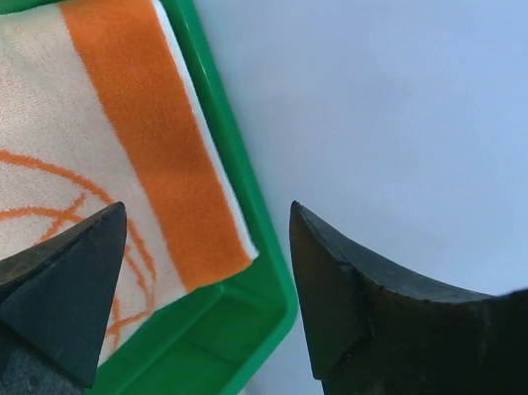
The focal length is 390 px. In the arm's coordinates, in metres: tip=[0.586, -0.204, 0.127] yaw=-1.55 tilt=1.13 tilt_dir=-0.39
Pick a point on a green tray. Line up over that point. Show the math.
Green tray: pixel (199, 349)
Spot straight below the gripper: (115, 210)
Error right in the image ~ 0.060 m
Error up in the image ~ -0.088 m
Image right, in the arm's axes = (cos(yaw), sin(yaw)) = (cos(-1.55), sin(-1.55)) = (0.021, -1.000)
Image up, in the arm's axes = (-sin(yaw), cos(yaw)) = (1.000, 0.021)
Move = error right * image right + error up * image up = 0.060 * (0.021, -1.000) + (-0.088) * (1.000, 0.021) = (-0.087, -0.062) m
New position = tip + move = (0.586, -0.204) + (-0.087, -0.062) = (0.499, -0.266) m
Length of the move = sqrt((-0.087)**2 + (-0.062)**2) = 0.107 m
Already lined up (within 0.02 m)? 0.107 >= 0.02, so no
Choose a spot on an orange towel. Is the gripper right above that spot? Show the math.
Orange towel: pixel (48, 113)
Spot straight below the gripper: (115, 210)
Error right in the image ~ -0.038 m
Error up in the image ~ 0.047 m
Image right, in the arm's axes = (cos(yaw), sin(yaw)) = (cos(-1.55), sin(-1.55)) = (0.021, -1.000)
Image up, in the arm's axes = (-sin(yaw), cos(yaw)) = (1.000, 0.021)
Move = error right * image right + error up * image up = -0.038 * (0.021, -1.000) + 0.047 * (1.000, 0.021) = (0.046, 0.039) m
New position = tip + move = (0.586, -0.204) + (0.046, 0.039) = (0.632, -0.165) m
Length of the move = sqrt(0.046**2 + 0.039**2) = 0.060 m
Lined up (within 0.02 m)? 0.060 >= 0.02, so no
